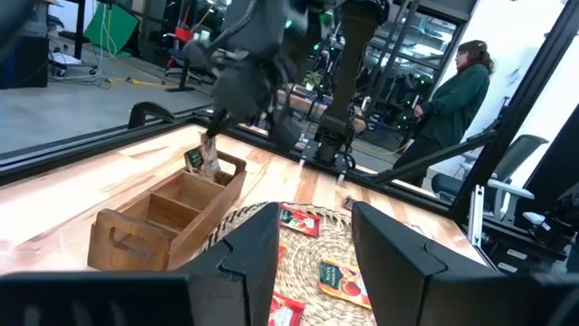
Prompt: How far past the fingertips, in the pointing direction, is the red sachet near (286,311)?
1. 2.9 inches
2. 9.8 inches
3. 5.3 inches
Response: 3. 5.3 inches

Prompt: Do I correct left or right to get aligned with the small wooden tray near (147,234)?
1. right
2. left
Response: 2. left

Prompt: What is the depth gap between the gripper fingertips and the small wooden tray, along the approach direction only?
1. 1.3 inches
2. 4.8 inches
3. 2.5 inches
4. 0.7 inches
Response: 2. 4.8 inches

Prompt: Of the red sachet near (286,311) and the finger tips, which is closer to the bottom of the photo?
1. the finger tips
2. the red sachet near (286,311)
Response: 2. the red sachet near (286,311)

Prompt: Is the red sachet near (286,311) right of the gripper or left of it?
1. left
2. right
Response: 1. left

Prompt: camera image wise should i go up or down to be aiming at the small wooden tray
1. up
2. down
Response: 2. down

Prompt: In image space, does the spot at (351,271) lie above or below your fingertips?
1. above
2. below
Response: 2. below

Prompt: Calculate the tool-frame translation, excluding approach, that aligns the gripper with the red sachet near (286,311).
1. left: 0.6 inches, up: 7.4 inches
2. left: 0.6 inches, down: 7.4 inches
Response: 2. left: 0.6 inches, down: 7.4 inches

